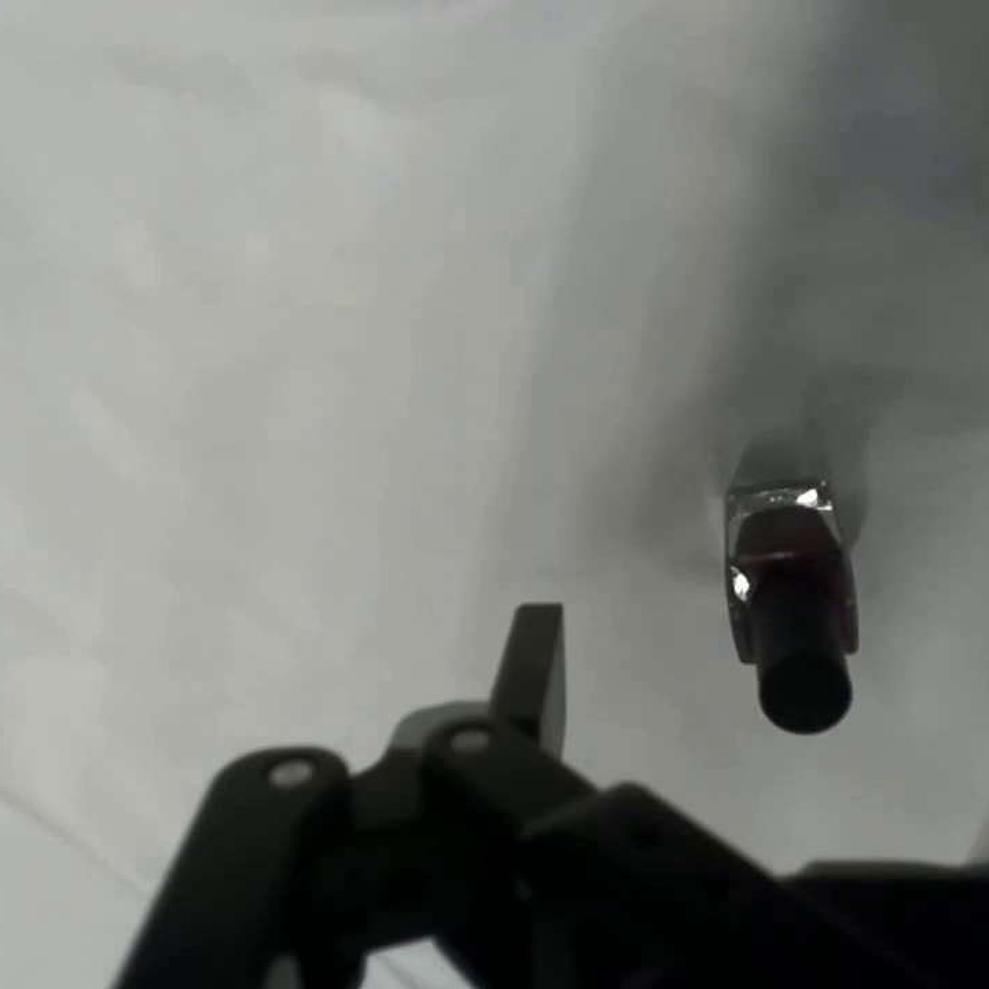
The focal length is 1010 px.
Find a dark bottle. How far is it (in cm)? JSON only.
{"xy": [785, 536], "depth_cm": 22.2}
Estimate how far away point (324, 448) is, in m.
0.26
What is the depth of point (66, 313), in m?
0.25
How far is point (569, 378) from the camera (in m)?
0.25
